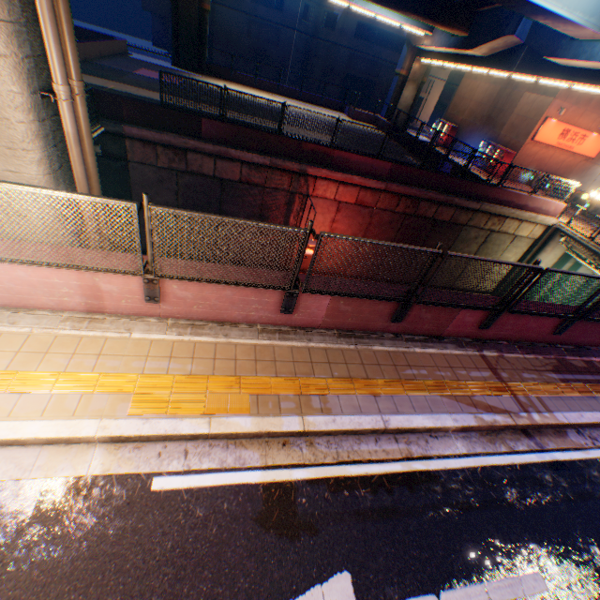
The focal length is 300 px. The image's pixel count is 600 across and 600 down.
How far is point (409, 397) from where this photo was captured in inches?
216

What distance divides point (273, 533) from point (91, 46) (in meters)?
29.7

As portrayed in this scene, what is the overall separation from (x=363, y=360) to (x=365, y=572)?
10.3 feet

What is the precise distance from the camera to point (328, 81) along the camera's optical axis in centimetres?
3941

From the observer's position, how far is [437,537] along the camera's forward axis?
13.3 ft

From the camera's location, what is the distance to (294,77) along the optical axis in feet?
131

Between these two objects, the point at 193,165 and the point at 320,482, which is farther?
the point at 193,165

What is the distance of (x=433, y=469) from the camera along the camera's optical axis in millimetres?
4766

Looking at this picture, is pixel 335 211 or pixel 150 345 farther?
pixel 335 211

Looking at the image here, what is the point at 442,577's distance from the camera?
3727mm

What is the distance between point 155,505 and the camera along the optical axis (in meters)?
3.56

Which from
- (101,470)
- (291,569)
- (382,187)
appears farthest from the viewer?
(382,187)

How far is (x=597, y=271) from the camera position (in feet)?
58.1

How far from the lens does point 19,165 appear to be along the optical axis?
4.83m

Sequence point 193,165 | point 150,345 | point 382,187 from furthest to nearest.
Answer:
point 382,187, point 193,165, point 150,345

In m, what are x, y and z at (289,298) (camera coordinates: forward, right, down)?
(5.43, -0.20, -0.03)

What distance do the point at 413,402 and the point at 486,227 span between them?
16942 millimetres

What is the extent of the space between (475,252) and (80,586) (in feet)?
72.7

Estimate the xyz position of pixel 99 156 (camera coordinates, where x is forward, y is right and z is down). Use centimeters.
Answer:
(1280, -854, -614)

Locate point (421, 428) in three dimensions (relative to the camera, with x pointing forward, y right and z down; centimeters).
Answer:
(511, 207, 220)

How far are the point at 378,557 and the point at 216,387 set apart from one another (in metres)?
3.07

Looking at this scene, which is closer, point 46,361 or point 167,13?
point 46,361

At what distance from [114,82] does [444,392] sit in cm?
2297
